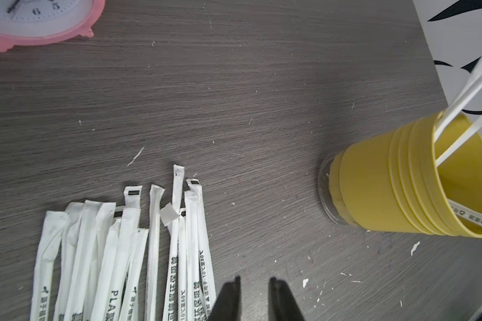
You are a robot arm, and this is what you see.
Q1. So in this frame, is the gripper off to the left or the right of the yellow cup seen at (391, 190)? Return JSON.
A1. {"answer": "left"}

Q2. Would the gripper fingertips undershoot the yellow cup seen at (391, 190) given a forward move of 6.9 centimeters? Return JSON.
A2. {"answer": true}

